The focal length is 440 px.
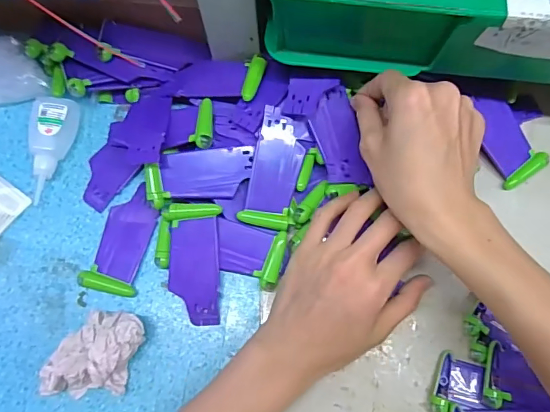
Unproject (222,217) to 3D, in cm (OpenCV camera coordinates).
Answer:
(-4.0, 0.9, 33.8)

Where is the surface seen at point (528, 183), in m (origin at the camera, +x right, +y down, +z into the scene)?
(0.205, -0.018, 0.352)

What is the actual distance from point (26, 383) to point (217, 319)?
0.14m

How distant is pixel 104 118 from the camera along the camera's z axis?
1.251 ft

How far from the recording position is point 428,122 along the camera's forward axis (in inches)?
10.28

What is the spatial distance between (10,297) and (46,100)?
0.16 metres

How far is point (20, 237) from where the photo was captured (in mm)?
356

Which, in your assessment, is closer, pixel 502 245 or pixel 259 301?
pixel 502 245

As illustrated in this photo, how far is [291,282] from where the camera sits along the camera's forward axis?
0.31 m

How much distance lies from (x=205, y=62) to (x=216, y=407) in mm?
265

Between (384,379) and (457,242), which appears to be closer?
(457,242)

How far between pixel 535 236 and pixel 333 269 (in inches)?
7.09

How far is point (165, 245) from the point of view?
0.34 metres

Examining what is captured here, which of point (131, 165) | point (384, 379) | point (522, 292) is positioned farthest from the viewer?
point (131, 165)

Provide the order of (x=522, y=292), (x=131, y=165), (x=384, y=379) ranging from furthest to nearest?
1. (x=131, y=165)
2. (x=384, y=379)
3. (x=522, y=292)

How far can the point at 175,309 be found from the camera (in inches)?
13.26

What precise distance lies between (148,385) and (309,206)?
0.17 metres

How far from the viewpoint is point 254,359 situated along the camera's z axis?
29.0cm

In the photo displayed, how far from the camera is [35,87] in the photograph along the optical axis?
0.38 m

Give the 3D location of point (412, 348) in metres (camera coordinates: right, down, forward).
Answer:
(0.102, 0.106, 0.325)

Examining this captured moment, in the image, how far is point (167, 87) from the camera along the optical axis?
0.37m

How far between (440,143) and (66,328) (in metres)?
0.29

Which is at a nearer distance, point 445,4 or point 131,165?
point 445,4
